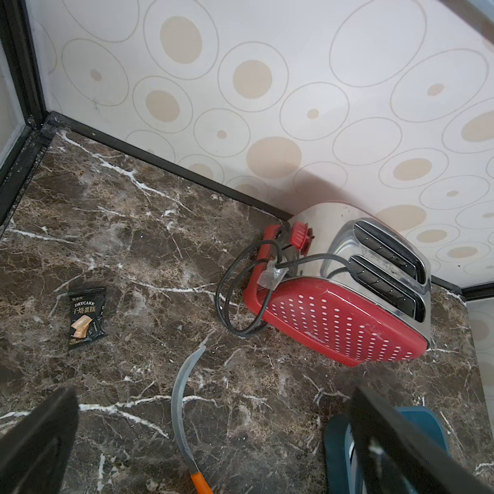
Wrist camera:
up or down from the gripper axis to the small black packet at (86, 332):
down
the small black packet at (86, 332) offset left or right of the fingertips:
181 millimetres to the left
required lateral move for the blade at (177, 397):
left
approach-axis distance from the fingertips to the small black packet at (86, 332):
238 millimetres
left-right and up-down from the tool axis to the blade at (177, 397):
56 millimetres to the left, 295 millimetres down
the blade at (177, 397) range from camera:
423 millimetres
